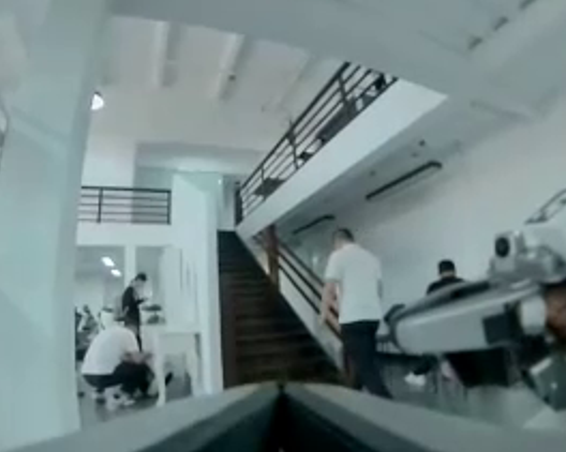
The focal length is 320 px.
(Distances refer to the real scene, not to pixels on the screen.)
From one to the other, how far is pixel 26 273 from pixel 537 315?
1045 millimetres

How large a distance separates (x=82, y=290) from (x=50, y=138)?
6564 millimetres

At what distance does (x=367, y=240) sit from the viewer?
15.734 ft

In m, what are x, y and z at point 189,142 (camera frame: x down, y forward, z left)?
(-1.892, 6.968, 2.082)

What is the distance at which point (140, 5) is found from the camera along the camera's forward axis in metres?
1.268

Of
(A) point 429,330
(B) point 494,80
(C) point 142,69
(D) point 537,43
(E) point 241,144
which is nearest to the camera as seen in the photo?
(A) point 429,330

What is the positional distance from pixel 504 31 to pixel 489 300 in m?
2.451

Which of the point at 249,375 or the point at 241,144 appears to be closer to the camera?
the point at 249,375

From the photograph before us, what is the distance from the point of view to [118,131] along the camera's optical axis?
634.6 cm

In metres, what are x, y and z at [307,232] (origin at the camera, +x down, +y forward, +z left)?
(0.116, 5.813, -0.448)

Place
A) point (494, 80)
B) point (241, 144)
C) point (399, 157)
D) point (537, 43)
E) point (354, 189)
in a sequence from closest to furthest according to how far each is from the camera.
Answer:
1. point (537, 43)
2. point (494, 80)
3. point (399, 157)
4. point (354, 189)
5. point (241, 144)

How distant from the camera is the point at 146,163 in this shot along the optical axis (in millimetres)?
7249

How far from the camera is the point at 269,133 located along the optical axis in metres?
7.828

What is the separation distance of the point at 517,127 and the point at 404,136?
124.1cm

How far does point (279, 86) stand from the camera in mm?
7068

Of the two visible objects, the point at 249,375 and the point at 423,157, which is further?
the point at 423,157

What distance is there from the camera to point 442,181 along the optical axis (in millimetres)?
3622

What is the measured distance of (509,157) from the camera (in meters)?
2.873

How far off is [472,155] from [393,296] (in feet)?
6.881

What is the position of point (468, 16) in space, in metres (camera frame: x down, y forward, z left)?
(-1.329, 1.704, -1.188)

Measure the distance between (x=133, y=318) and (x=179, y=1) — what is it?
3963mm

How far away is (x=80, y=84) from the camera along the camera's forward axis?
935 mm

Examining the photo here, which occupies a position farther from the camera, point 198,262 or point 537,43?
point 198,262
